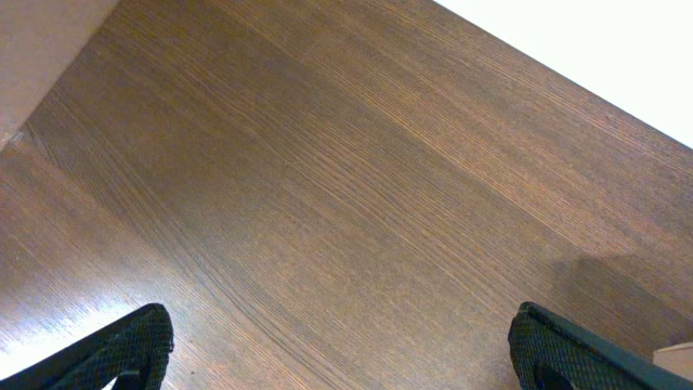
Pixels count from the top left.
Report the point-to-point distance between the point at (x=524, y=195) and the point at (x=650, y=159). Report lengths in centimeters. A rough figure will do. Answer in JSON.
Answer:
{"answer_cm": 13}
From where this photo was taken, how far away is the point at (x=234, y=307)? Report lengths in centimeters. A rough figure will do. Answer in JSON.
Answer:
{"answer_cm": 38}
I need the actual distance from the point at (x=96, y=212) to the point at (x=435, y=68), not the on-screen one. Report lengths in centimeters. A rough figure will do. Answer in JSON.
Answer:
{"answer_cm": 43}
